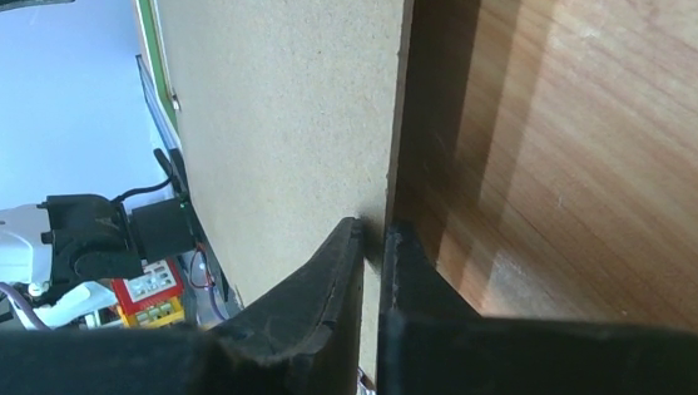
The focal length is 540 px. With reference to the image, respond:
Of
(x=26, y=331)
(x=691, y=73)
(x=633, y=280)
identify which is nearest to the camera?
(x=26, y=331)

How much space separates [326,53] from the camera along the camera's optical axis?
15.1cm

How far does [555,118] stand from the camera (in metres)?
0.10

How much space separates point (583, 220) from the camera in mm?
104

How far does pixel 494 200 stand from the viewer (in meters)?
0.13

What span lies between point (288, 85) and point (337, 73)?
0.134ft

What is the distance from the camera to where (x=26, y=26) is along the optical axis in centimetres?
69.9

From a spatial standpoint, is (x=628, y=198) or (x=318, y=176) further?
(x=318, y=176)

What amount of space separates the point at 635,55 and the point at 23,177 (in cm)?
91.8

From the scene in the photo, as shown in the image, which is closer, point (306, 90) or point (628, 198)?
point (628, 198)

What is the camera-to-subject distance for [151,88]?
736mm

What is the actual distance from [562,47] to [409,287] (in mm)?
52

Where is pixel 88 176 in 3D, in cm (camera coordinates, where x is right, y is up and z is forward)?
(-41.0, 3.5, 88.2)

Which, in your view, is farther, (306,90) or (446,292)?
(306,90)

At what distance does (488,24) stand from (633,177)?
45 mm

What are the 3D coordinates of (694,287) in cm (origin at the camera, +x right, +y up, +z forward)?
(5.7, -1.5, 8.5)

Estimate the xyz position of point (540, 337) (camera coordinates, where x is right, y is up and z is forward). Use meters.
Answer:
(0.012, -0.009, 0.033)

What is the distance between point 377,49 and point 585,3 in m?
0.05

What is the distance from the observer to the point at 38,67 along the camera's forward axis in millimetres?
739

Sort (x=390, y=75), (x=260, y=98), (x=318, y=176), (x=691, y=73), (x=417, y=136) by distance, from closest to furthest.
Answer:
1. (x=691, y=73)
2. (x=390, y=75)
3. (x=417, y=136)
4. (x=318, y=176)
5. (x=260, y=98)

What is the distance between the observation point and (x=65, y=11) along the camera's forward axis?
70.6 cm

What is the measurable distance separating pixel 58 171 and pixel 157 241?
37.6 centimetres

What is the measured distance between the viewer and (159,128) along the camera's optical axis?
749 millimetres
